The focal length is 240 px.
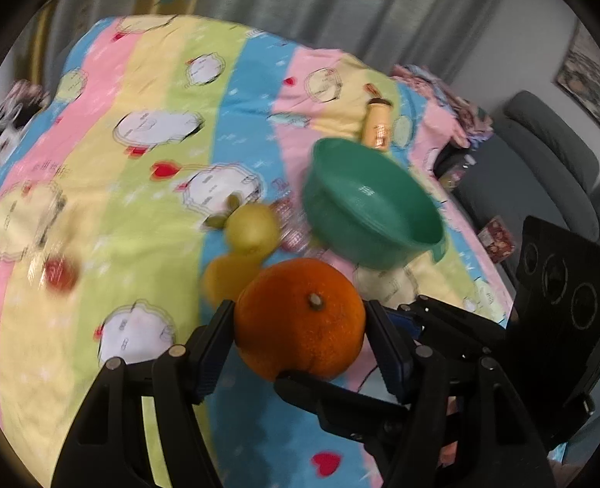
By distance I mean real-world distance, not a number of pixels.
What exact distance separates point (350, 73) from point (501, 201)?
62.9 centimetres

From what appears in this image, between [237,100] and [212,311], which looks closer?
[212,311]

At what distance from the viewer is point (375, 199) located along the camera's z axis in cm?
37.6

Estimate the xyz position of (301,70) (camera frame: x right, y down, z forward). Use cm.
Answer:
(0.3, -40.2, 43.9)

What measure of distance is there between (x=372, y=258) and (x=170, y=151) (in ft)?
1.028

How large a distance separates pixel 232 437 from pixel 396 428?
13.7cm

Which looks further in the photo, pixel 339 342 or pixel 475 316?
pixel 475 316

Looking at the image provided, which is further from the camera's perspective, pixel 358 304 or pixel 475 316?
pixel 475 316

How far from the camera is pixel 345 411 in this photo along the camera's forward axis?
0.062 meters

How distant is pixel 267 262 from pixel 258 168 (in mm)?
165

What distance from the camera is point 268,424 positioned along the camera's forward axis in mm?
140

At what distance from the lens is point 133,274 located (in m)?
0.175

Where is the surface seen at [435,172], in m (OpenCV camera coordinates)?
(0.514, -0.274, 0.765)

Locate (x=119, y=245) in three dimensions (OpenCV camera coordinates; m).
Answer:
(-0.179, 0.002, 0.184)

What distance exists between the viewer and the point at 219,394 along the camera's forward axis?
14.5 centimetres

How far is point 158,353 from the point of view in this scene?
147mm

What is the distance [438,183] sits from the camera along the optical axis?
683mm

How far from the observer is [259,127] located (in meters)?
0.425

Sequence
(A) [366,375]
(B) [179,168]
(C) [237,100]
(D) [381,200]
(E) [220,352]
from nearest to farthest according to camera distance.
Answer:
(E) [220,352], (A) [366,375], (B) [179,168], (D) [381,200], (C) [237,100]

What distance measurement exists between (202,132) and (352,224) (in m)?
0.308

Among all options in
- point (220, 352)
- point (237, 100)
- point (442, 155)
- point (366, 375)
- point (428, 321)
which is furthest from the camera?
point (442, 155)

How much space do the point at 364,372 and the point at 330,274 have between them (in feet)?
0.473

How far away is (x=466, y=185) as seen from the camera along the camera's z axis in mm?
665
